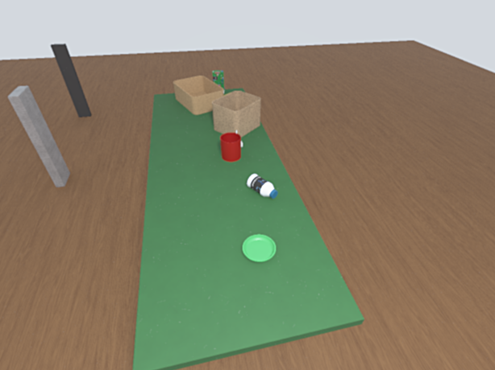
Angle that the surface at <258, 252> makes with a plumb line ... 90°
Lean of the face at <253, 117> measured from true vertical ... 0°
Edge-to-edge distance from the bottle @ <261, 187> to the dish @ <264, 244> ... 16.4 centimetres
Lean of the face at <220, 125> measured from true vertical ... 0°
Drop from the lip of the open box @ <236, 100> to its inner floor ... 13.2 centimetres
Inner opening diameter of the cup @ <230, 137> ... 8.0 centimetres
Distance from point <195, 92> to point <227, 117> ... 55.3 centimetres
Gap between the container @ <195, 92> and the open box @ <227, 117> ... 12.2 centimetres
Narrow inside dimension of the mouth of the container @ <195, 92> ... 18.0 centimetres
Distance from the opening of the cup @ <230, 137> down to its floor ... 8.8 centimetres
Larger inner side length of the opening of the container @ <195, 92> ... 25.9 centimetres
